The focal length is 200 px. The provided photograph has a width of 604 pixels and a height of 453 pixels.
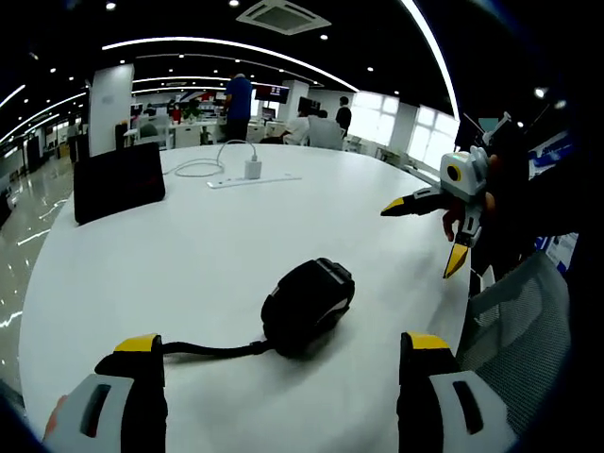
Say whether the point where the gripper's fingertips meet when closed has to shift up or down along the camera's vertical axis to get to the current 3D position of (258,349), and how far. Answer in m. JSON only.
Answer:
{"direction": "down", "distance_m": 0.046}

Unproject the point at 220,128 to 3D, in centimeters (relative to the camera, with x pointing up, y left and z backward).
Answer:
(177.4, 113.1, -273.0)

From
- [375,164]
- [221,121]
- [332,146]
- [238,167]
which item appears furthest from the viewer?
[221,121]

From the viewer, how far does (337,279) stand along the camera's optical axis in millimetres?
153

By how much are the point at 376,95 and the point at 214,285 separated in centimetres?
658.5

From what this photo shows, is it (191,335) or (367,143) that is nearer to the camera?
(191,335)

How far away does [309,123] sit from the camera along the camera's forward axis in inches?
60.01

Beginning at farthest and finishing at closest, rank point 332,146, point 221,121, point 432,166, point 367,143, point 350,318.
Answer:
point 367,143 > point 432,166 > point 221,121 > point 332,146 > point 350,318

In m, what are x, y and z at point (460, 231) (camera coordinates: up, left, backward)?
(0.012, -0.245, -0.215)

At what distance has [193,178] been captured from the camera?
1.621 ft

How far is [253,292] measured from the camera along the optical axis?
0.231 meters

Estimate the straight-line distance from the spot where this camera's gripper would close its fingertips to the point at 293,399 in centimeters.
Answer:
8.4

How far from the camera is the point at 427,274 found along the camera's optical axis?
321 millimetres

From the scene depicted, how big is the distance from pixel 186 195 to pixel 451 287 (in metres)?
0.596

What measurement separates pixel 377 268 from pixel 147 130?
310.4cm

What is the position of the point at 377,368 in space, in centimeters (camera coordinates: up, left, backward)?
(-13.7, -9.2, -16.7)

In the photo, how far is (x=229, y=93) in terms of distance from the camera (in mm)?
2230

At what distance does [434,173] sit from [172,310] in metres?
5.590

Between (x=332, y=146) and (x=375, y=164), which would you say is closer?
(x=375, y=164)

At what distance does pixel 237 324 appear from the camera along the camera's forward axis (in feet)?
0.629

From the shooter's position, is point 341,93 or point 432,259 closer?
point 432,259

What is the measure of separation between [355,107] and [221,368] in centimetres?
685.5

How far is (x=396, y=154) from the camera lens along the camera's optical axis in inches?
163.03

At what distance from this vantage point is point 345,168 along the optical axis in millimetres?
935

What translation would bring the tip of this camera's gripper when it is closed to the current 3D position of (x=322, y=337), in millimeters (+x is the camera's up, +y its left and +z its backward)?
(-46, -30, -80)

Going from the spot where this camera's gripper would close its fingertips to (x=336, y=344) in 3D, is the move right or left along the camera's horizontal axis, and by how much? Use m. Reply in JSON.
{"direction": "right", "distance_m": 0.045}

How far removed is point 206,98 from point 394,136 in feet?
18.081
